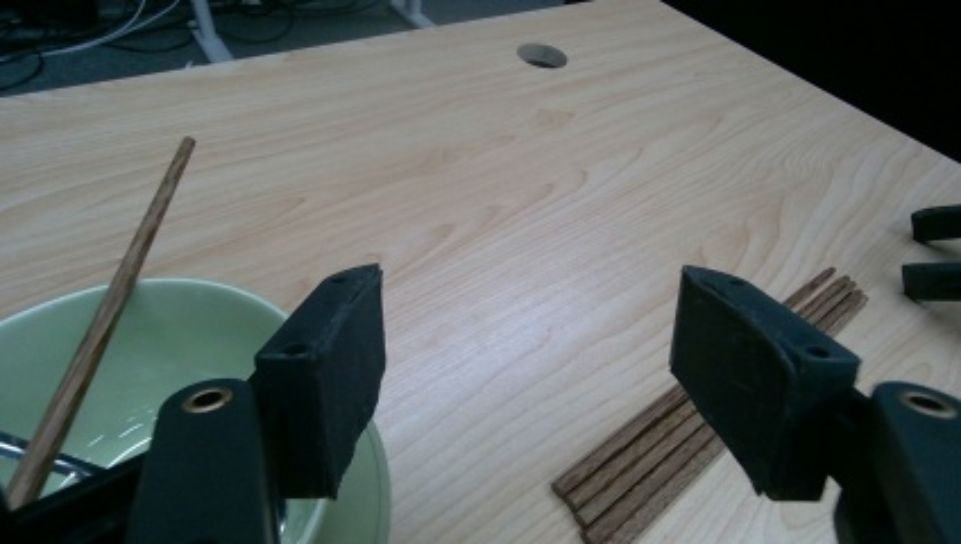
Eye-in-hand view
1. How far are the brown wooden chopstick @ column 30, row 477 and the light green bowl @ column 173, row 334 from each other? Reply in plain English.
Somewhere around 62 mm.
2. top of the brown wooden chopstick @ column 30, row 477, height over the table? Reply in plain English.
Its top is 76 mm up.
